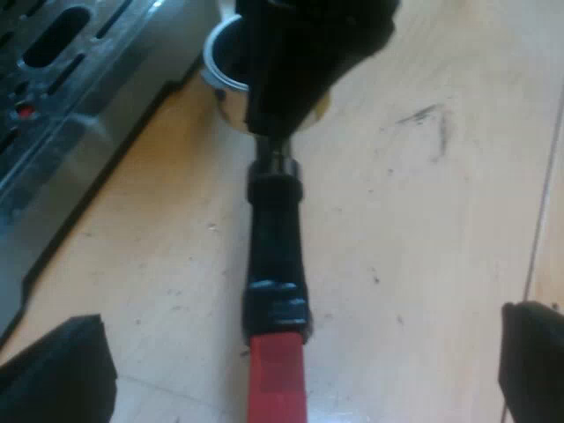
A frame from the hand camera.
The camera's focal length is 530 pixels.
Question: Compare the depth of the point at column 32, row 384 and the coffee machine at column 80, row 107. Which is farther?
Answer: The coffee machine at column 80, row 107

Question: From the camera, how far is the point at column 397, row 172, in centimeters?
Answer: Roughly 34.5 cm

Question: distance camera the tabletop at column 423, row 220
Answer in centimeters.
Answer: Roughly 32.7 cm

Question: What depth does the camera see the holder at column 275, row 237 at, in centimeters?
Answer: Roughly 21.7 cm

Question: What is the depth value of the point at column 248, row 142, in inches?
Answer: Roughly 13.8 in

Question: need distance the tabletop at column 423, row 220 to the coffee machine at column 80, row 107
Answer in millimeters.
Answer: Roughly 206 mm

